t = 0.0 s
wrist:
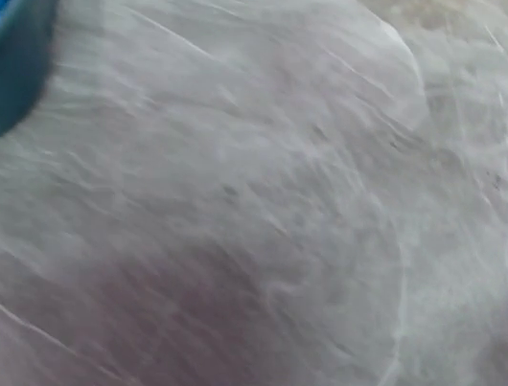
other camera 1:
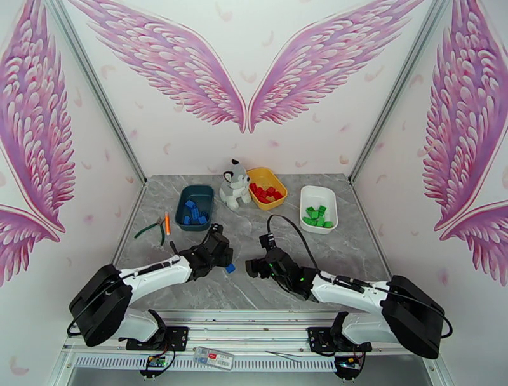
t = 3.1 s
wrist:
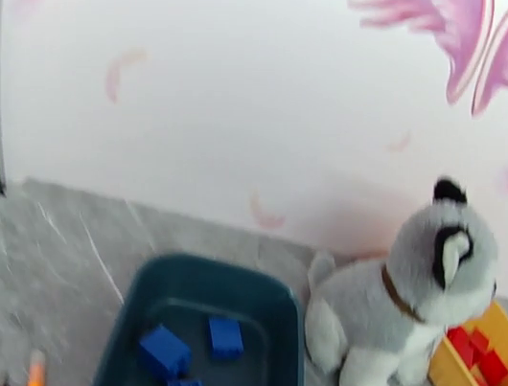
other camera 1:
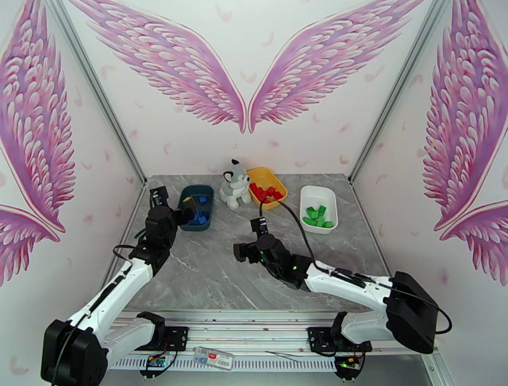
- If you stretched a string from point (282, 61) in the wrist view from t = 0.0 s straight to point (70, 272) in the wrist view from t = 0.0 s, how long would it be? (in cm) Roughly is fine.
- The estimated distance from point (70, 272) in the wrist view from t = 0.0 s to point (282, 61) in the wrist view from t = 0.0 s is 14 cm.
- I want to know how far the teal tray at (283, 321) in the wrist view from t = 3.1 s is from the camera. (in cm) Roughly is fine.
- The distance between the lens and the teal tray at (283, 321) in the wrist view from t = 3.1 s is 39 cm.
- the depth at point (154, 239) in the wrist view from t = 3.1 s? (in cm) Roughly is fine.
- The estimated depth of point (154, 239) in the wrist view from t = 3.1 s from the camera is 49 cm.
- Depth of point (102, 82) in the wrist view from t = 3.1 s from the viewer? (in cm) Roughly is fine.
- The distance between the lens and point (102, 82) in the wrist view from t = 3.1 s is 45 cm.
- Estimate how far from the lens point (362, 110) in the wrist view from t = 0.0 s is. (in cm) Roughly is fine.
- Point (362, 110) in the wrist view from t = 0.0 s sits 19 cm from the camera.
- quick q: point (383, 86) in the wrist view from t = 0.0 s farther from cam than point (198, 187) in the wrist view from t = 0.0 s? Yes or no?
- Yes
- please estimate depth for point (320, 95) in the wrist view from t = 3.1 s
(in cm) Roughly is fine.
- The camera is separated from point (320, 95) in the wrist view from t = 3.1 s by 46 cm.
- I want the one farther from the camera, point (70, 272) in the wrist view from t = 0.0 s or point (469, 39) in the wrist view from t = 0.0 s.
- Of point (70, 272) in the wrist view from t = 0.0 s and point (469, 39) in the wrist view from t = 0.0 s, the one with the larger depth is point (469, 39) in the wrist view from t = 0.0 s.
